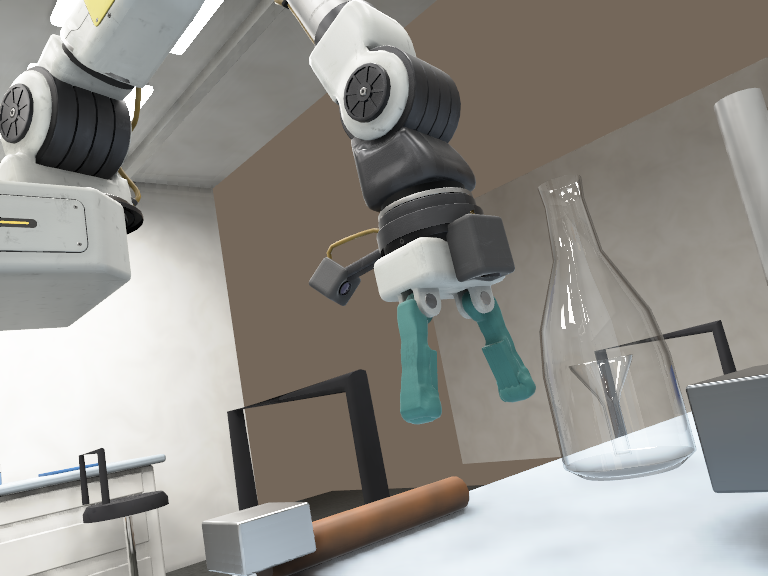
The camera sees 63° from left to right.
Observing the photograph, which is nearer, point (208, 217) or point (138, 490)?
point (138, 490)

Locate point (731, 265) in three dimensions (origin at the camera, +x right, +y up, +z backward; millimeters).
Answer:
(3164, 205, -5718)

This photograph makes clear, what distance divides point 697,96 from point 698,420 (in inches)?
257.85

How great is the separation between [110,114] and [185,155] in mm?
4790

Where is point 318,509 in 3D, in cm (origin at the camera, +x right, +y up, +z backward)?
(-68.9, -232.9, -660.3)

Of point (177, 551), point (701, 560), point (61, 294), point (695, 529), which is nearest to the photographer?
point (701, 560)

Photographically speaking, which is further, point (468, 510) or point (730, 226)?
point (730, 226)

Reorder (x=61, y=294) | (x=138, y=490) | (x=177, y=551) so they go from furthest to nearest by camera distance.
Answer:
(x=177, y=551) → (x=138, y=490) → (x=61, y=294)

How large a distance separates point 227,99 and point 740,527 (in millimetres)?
4540

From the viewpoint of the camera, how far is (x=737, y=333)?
5.692 meters

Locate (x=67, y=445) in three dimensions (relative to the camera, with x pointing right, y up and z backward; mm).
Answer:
(-2322, -1156, -4608)

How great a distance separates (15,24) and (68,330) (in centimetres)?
234.1

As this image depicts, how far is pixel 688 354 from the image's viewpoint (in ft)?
19.747

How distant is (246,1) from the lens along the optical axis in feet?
11.319

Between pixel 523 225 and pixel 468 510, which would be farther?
pixel 523 225

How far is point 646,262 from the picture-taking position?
6.309m

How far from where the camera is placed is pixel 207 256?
5.742 meters

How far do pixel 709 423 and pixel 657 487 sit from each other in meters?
0.181

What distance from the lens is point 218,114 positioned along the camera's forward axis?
4.606m

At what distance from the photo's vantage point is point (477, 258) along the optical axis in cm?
35.3

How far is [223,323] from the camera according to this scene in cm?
567.2

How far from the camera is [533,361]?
7.341 meters

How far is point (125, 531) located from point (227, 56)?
2742mm
